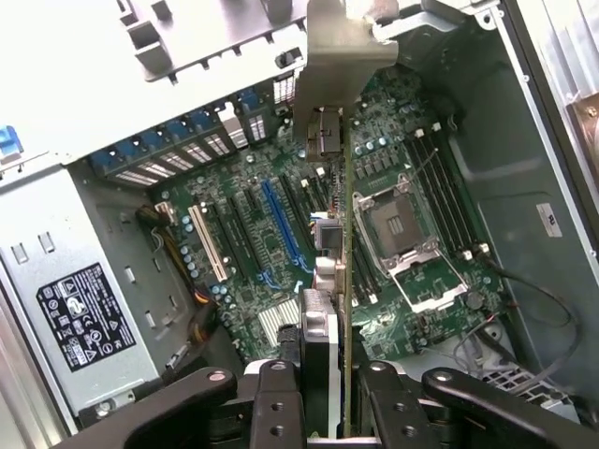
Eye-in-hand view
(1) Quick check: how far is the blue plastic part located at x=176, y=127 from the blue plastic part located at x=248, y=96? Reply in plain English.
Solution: Estimated: 6.1 cm.
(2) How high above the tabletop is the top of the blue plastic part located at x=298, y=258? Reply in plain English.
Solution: It reaches 3.6 cm.
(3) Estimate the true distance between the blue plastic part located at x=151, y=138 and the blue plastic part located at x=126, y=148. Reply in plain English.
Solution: Roughly 1.9 cm in a straight line.
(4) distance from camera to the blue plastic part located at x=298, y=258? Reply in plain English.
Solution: About 39.7 cm.
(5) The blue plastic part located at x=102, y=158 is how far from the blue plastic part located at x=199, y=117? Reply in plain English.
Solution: That's roughly 8.2 cm.
